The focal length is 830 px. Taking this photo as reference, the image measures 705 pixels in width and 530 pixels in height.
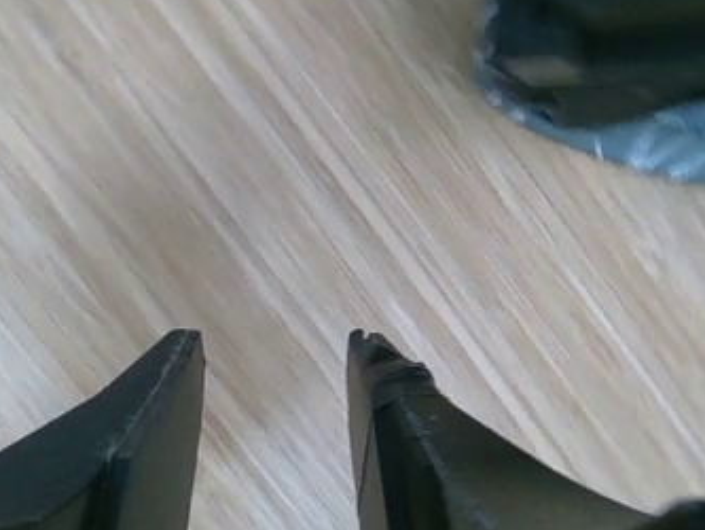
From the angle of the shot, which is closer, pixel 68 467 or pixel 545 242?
pixel 68 467

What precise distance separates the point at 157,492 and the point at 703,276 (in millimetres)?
186

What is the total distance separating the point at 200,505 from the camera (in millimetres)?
207

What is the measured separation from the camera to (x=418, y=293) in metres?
0.222

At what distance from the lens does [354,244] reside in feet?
0.716

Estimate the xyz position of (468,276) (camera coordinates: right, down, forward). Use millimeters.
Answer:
(31, 3, 226)

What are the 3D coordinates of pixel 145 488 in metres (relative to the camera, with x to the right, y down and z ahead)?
(-0.025, 0.026, 0.097)

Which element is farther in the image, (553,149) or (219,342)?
(553,149)

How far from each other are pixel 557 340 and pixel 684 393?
42 millimetres

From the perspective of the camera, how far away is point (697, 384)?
24.2 cm

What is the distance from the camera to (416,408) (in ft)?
0.356

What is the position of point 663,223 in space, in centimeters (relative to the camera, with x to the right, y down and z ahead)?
(8.7, -1.2, 24.0)

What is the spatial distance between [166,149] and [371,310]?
0.221 ft

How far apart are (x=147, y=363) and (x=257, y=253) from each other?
0.090 m

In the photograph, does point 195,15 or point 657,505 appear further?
point 657,505

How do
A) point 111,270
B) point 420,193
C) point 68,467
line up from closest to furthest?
point 68,467 → point 111,270 → point 420,193

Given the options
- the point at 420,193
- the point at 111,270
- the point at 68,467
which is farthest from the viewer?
the point at 420,193

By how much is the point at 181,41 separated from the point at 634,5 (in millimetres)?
118

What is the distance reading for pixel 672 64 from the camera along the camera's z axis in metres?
0.139

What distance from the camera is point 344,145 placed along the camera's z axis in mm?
218

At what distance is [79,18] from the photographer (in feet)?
0.660

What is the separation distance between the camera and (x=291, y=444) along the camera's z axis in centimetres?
21.3

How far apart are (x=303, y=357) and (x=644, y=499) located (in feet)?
0.345
